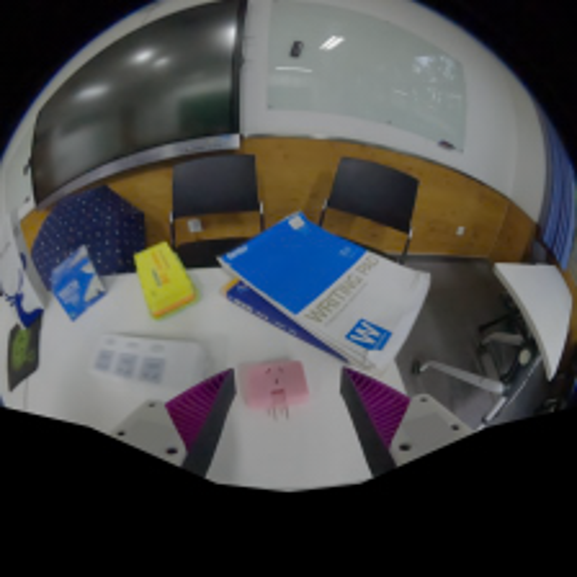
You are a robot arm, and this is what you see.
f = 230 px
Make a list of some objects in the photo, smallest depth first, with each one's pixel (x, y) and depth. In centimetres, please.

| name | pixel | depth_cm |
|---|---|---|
| pink plug adapter | [271, 387] | 22.3 |
| white power strip | [150, 361] | 22.5 |
| yellow box | [166, 284] | 31.1 |
| dark blue book | [245, 297] | 33.1 |
| black chair | [202, 186] | 94.7 |
| black chair | [374, 191] | 99.0 |

